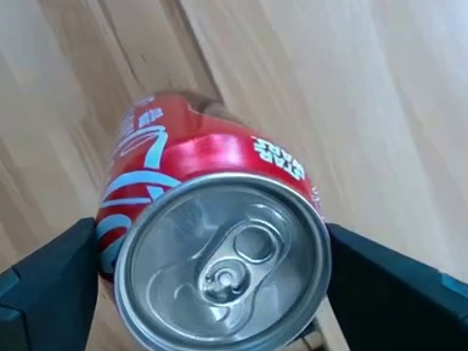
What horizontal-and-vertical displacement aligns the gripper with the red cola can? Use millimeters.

left by 3 / up by 9

